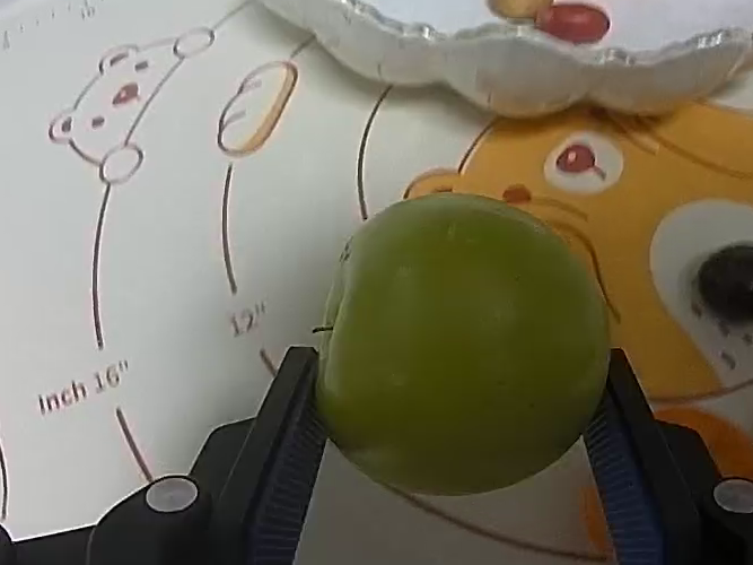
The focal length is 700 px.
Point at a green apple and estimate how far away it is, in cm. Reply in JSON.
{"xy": [464, 350], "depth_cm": 8.9}
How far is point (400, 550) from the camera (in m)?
0.165
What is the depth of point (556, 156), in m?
0.260
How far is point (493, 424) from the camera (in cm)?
9.0
